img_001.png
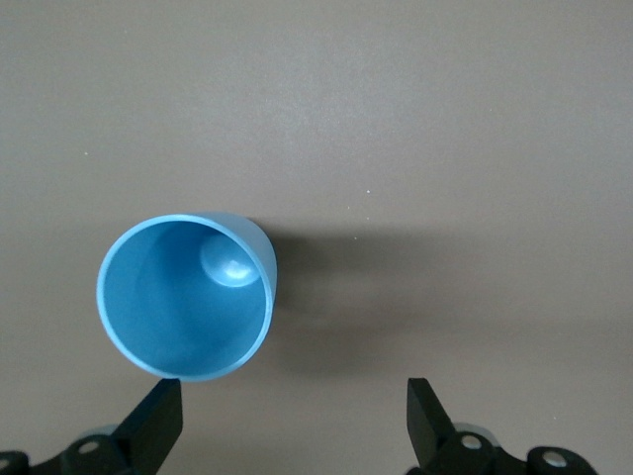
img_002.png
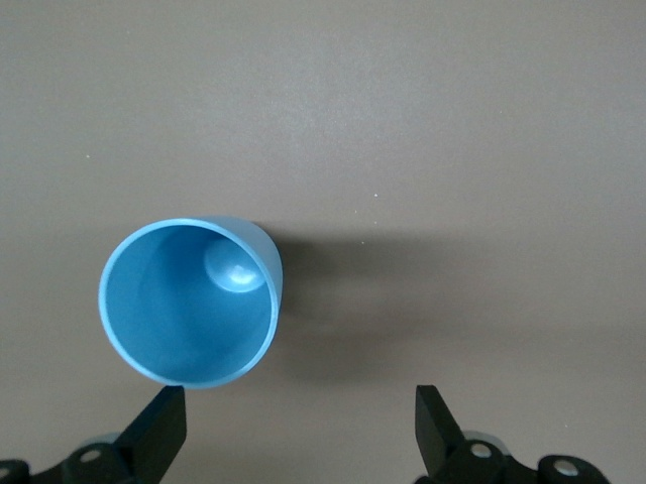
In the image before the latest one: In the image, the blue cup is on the left.
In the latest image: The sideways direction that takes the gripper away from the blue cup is right.
